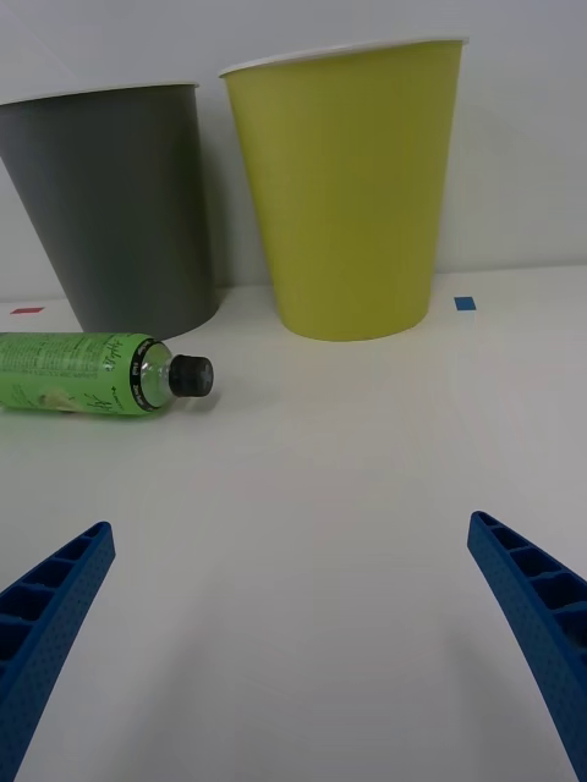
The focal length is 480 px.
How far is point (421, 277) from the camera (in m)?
0.445
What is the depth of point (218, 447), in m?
0.334
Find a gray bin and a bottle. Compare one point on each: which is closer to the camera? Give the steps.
Gray bin: at (119, 202), depth ≈ 42.3 cm
Bottle: at (67, 373), depth ≈ 35.4 cm
Depths: 35.4 < 42.3
Closer: bottle
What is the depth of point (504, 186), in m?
0.531
